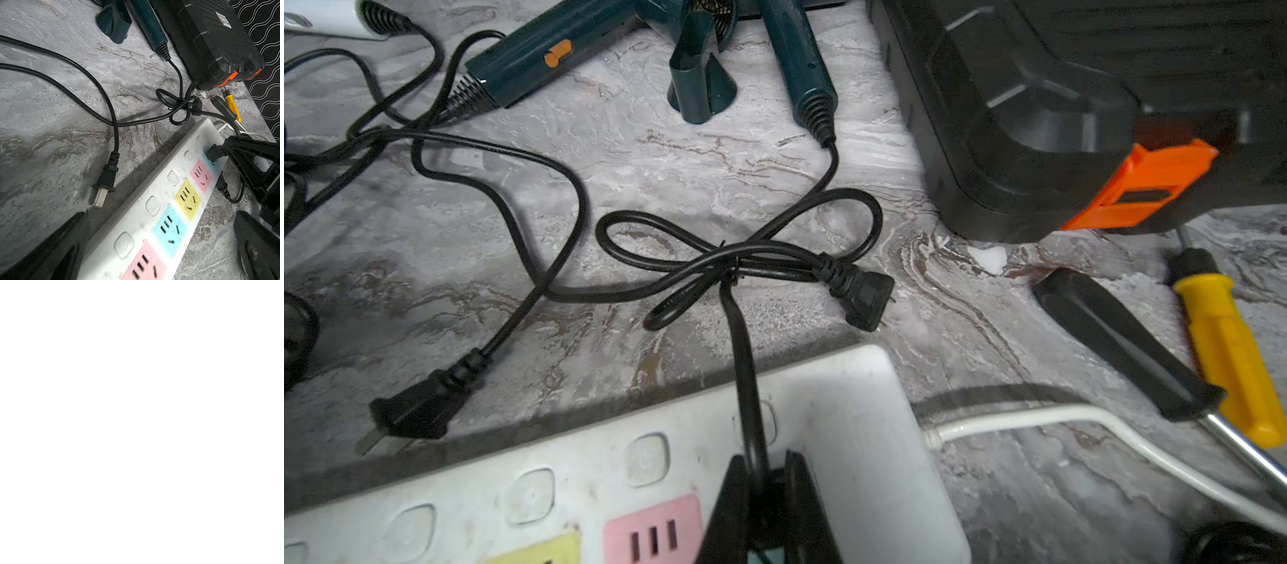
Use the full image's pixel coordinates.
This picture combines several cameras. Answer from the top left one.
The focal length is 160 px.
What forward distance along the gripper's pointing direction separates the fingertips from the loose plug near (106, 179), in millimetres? approximately 59 mm
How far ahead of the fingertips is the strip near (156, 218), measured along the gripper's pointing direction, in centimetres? approximately 3.9 cm
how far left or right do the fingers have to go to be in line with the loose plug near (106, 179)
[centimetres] left 5.7 cm
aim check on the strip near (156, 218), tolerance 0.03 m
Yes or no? no
